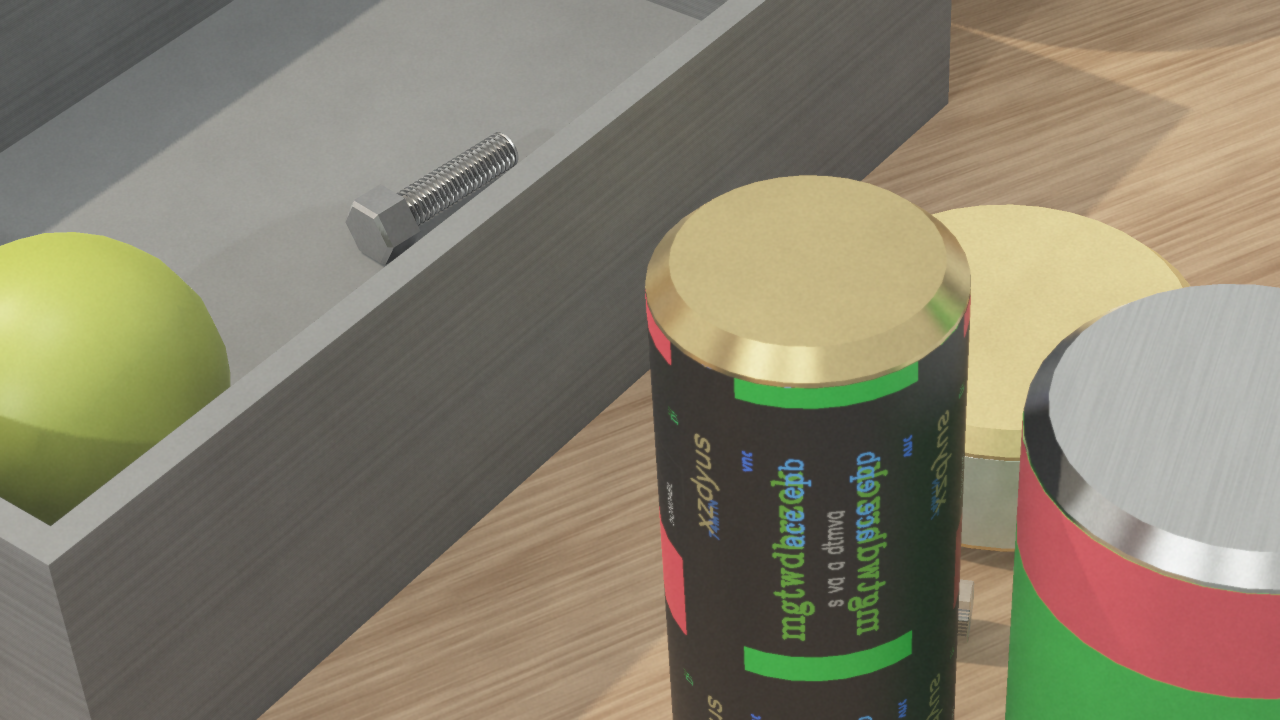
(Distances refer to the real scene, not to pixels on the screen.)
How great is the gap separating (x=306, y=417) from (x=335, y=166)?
0.177 metres

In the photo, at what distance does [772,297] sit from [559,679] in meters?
0.148

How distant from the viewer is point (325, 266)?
641 mm

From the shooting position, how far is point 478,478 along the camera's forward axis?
0.567m

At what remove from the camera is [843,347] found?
1.331 ft

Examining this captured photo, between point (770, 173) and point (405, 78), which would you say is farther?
point (405, 78)

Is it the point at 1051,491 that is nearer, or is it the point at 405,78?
the point at 1051,491

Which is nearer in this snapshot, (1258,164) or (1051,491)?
(1051,491)

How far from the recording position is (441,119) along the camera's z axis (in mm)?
687

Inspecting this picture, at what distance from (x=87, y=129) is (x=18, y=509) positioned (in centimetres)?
23.8

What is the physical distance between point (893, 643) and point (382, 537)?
0.138m

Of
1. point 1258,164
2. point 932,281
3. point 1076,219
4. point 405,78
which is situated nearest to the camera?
point 932,281

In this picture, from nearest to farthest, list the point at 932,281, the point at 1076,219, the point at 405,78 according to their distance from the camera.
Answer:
the point at 932,281
the point at 1076,219
the point at 405,78

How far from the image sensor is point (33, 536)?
46.8 centimetres

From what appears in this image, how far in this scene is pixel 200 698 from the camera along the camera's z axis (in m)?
0.514

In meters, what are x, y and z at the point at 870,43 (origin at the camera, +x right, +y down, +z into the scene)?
(0.056, -0.078, 0.639)

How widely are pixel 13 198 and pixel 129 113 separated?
0.044 metres

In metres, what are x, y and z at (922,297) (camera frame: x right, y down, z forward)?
(0.045, -0.010, 0.413)

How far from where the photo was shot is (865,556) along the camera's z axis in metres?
0.431

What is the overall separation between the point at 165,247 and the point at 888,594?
0.274 meters

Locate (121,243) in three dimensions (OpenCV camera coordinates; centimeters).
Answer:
(-11.0, -2.5, 55.2)

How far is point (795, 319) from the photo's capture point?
0.411m

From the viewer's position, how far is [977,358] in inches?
21.78
